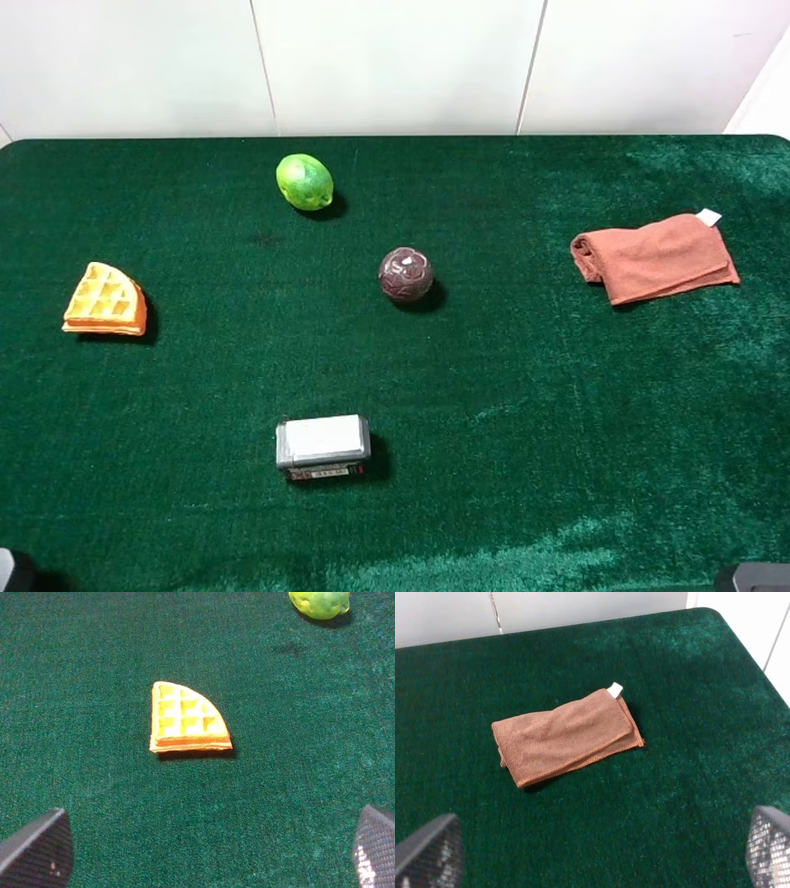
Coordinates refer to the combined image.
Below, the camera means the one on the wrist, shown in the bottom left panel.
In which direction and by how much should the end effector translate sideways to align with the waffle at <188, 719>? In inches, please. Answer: left 0.6 inches
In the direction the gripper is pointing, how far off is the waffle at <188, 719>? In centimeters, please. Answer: 27.2 centimeters
